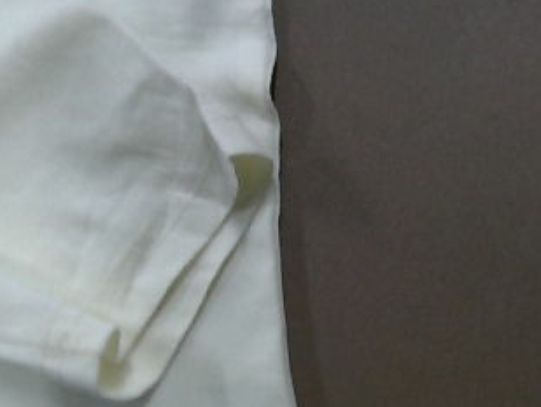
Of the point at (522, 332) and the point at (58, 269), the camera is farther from the point at (58, 269).
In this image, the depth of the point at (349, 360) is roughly 231 mm.
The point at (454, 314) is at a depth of 225 mm.
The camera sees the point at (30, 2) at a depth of 272 mm.
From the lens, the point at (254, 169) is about 245 mm away.
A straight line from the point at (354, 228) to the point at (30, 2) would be 127 mm long.
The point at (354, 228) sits 236 mm from the camera.
